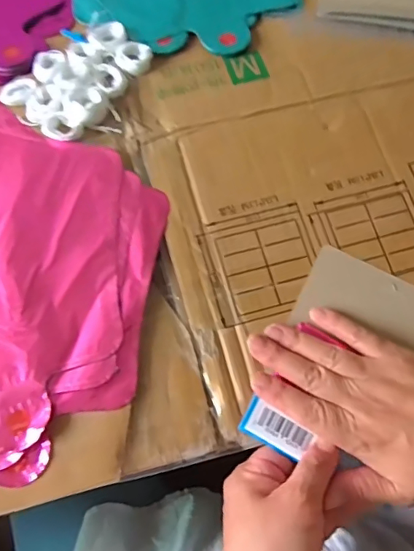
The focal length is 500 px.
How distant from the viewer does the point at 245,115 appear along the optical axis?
411 mm

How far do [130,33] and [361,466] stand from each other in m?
0.391

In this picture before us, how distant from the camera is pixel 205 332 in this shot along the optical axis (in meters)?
0.354

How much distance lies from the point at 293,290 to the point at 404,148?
0.514 ft

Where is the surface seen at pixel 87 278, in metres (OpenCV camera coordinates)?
(-0.086, 0.002, 0.360)

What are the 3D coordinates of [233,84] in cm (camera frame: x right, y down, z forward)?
(2.3, -16.2, 42.3)

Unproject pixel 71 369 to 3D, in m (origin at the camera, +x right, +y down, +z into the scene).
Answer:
(-0.091, 0.063, 0.335)

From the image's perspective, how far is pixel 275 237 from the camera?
1.239 ft

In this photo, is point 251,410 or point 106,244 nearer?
point 251,410

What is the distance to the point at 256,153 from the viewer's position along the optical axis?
0.400 metres

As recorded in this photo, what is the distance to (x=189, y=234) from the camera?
37.7 centimetres

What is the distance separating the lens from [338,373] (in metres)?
0.329

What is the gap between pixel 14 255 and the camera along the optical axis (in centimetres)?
36.2

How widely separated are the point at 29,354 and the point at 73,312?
4.0cm

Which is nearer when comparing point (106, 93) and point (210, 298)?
point (210, 298)

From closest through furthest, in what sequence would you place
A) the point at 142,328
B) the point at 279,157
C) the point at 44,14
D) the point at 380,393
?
1. the point at 380,393
2. the point at 142,328
3. the point at 279,157
4. the point at 44,14

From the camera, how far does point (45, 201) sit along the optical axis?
37.8 cm

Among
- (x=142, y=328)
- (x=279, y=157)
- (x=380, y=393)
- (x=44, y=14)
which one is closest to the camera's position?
(x=380, y=393)

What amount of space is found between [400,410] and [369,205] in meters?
0.160

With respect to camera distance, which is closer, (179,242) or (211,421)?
(211,421)

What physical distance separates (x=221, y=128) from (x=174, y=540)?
0.375 m

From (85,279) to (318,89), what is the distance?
250mm

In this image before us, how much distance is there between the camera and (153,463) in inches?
12.80
